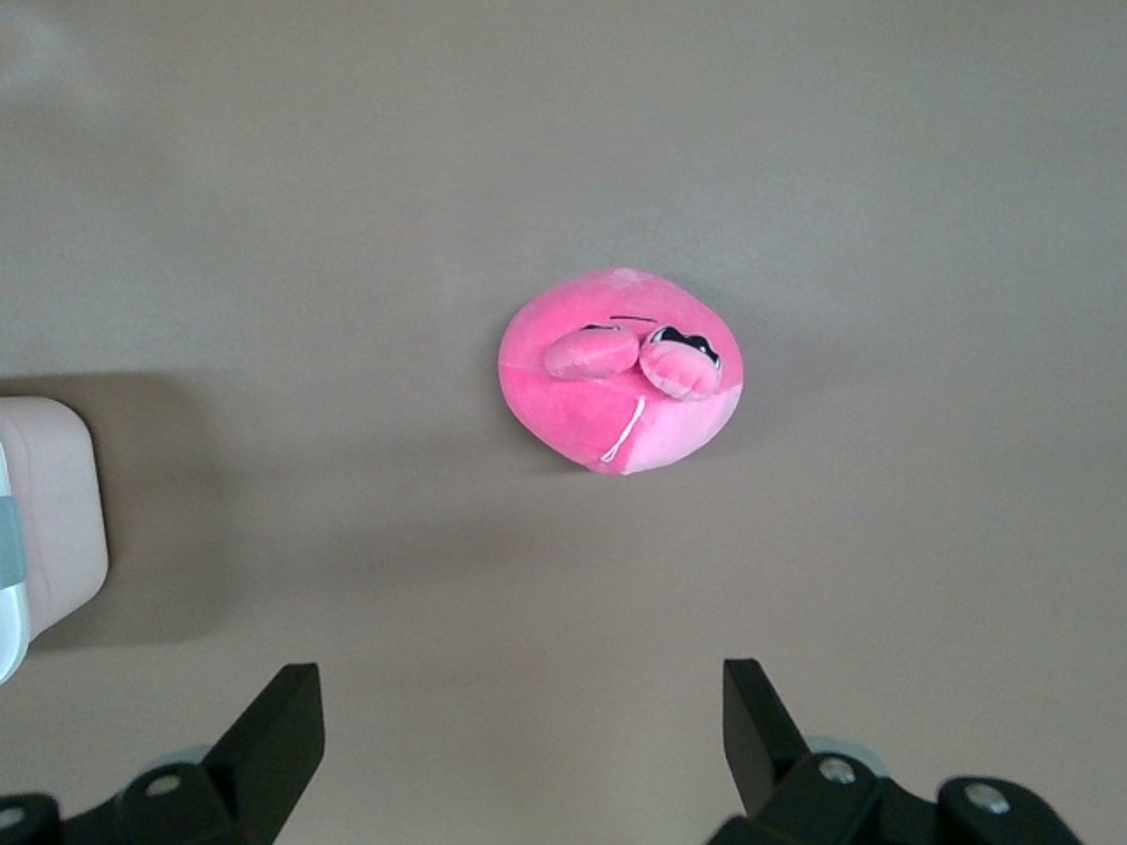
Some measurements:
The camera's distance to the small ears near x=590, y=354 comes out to 16.9 inches.
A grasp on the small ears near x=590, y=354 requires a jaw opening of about 1.4 inches.
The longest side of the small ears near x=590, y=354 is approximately 2.5 inches.
